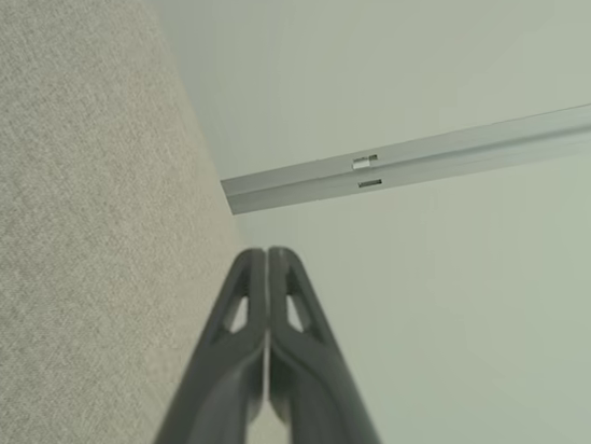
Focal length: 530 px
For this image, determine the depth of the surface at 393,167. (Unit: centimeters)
75.3

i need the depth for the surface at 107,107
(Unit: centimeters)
27.1

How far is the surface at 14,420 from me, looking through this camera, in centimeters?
17.3

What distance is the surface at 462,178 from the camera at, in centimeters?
75.1

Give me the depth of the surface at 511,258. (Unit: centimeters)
80.5

